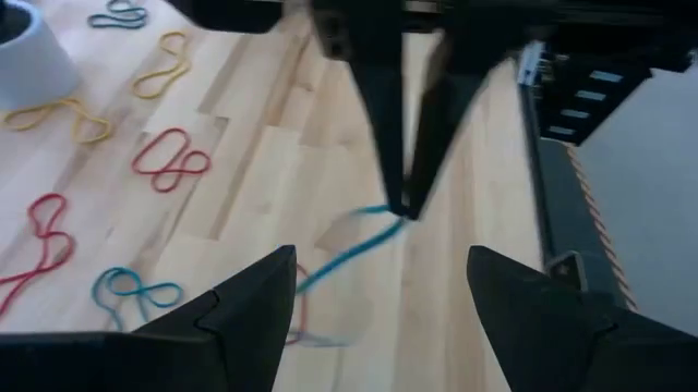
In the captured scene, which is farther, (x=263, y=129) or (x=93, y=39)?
(x=93, y=39)

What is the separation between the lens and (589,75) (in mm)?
585

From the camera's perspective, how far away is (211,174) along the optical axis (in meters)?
0.37

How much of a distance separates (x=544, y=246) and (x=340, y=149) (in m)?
0.24

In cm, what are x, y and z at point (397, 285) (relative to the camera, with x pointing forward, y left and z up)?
(32.7, -4.2, -8.0)

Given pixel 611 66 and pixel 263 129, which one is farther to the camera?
pixel 611 66

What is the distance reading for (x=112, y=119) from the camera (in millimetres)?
400

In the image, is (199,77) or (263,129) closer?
(263,129)

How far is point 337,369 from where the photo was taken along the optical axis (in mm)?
284

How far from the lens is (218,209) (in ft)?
1.15

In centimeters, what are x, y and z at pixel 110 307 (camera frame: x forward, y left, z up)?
(29.2, 20.2, -9.1)

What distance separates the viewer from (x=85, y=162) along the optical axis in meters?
0.37

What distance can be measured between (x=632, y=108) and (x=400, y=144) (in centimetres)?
230.5

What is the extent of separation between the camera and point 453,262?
344 millimetres

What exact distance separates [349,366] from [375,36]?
0.846 ft

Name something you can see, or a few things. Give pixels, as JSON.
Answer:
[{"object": "teal rubber band", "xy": [350, 253]}]

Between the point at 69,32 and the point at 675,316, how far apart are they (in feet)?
6.02

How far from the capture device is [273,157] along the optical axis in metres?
0.39
